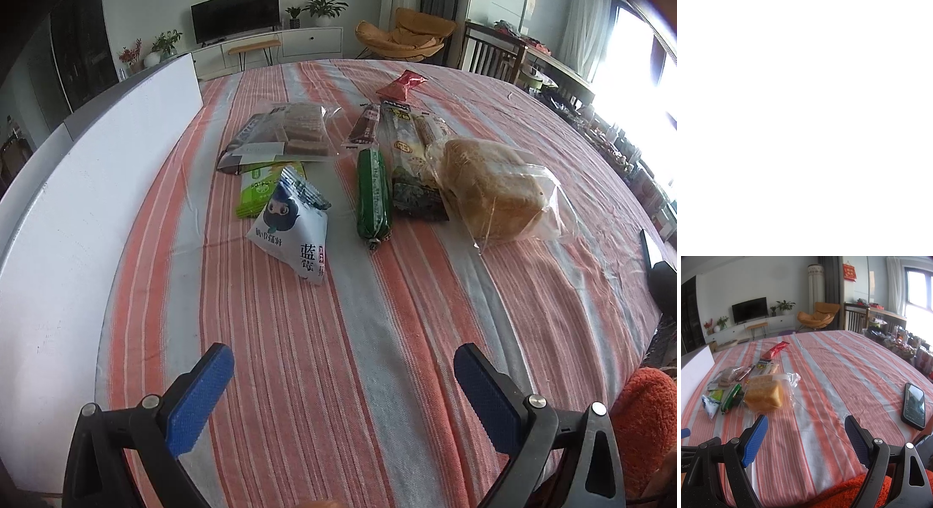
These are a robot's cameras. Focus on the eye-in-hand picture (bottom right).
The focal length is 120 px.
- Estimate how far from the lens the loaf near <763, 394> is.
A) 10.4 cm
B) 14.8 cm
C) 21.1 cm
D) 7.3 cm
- C) 21.1 cm
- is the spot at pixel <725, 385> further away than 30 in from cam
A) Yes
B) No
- B) No
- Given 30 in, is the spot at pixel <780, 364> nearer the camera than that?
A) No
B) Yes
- B) Yes
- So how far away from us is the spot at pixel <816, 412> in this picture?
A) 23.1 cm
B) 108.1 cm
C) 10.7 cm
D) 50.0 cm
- A) 23.1 cm
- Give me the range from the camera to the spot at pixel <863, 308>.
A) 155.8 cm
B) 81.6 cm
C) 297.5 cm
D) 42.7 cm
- A) 155.8 cm
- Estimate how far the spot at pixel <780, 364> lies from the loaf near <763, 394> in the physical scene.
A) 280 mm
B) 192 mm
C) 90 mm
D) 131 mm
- B) 192 mm
